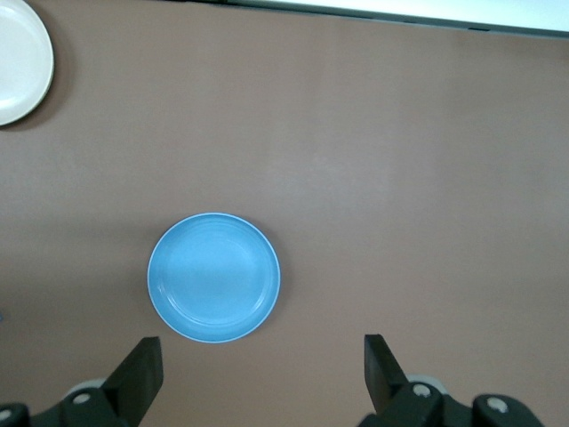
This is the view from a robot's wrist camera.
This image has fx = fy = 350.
Can you tell how far the surface at (346, 90) is from the camera? Report lengths in centimetres. Answer in JSON.
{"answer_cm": 54.2}

Is the surface at (88, 386) further away from the camera than the surface at (152, 316)? Answer in JSON.
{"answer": false}

Please tell me the depth of the surface at (308, 396) as seen from the camera. Report lengths in centimetres. Answer in JSON.
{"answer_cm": 55.4}

